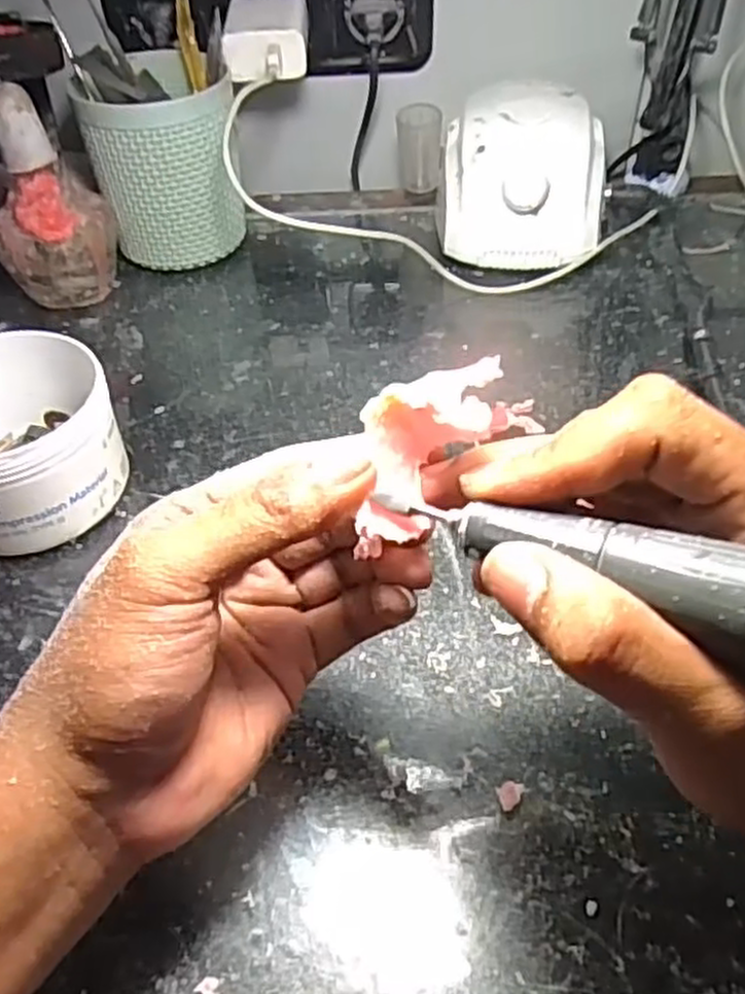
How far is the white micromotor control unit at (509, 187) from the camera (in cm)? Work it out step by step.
Edges: (519, 81), (519, 271)
Real span: about 12.5 cm
Apparent span = 271 - 81 = 190 px
Focal length: about 800 px
Depth = focal length * real span / apparent span = 800 * 12.5 / 190 = 52.6 cm
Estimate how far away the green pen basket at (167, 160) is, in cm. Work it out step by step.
Edges: (137, 52), (203, 267)
Real span: about 14.5 cm
Apparent span = sqrt((203 - 137)^2 + (267 - 52)^2) = 225 px
Depth = focal length * real span / apparent span = 800 * 14.5 / 225 = 51.6 cm
